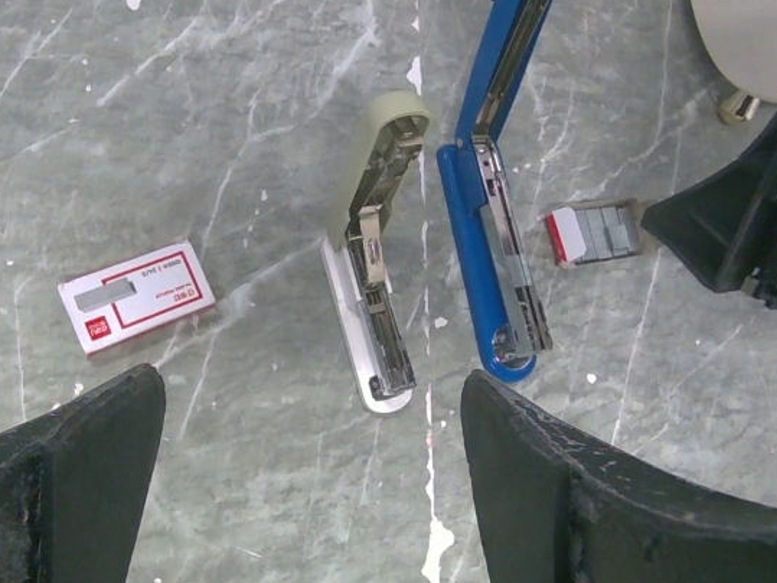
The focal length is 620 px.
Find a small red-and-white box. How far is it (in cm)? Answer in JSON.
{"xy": [144, 292], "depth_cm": 31.3}
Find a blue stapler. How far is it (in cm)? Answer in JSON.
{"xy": [505, 303], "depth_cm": 37.1}
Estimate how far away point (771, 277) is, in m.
0.285
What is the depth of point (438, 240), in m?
0.389
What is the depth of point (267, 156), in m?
0.364
